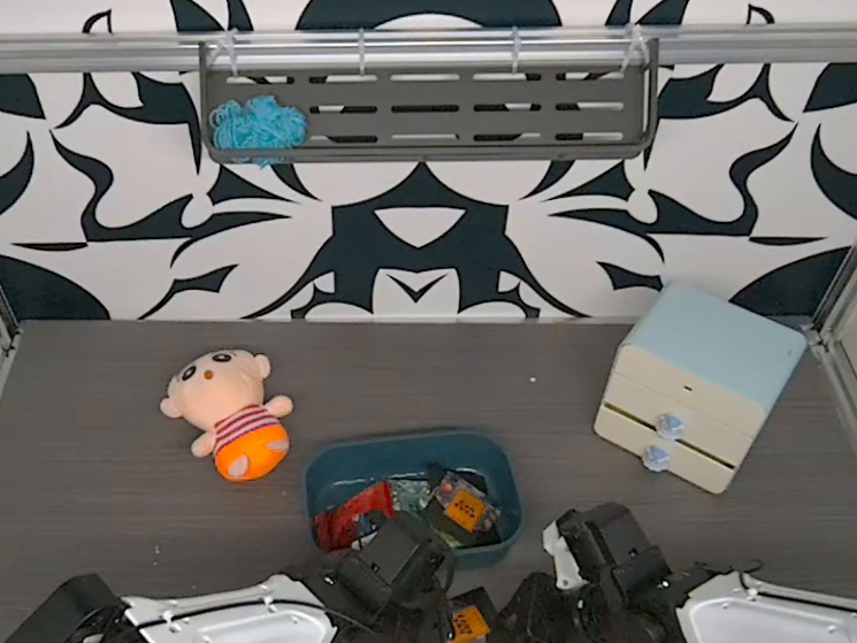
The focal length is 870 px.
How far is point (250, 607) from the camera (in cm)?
59.0
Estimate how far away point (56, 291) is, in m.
1.216
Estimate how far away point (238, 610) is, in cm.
57.5
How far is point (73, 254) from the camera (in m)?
1.177
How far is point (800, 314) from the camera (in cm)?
126.7
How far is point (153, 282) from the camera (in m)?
1.208
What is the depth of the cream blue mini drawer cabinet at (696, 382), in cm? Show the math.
Actual size ≈ 20.6 cm
Edges: (652, 460), (739, 303)
Size in pixels = √((739 − 652)² + (460 − 303)²) = 179 px
Distance from the camera = focal length × actual size / size in pixels = 870 × 20.6 / 179 = 100.1 cm
